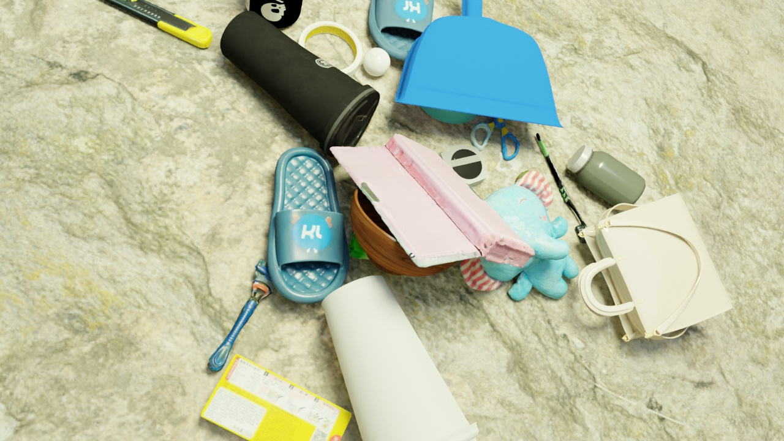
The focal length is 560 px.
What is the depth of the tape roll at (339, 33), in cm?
82.3
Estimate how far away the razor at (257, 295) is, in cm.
66.3
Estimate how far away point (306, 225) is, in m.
0.671
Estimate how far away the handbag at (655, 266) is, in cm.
78.1
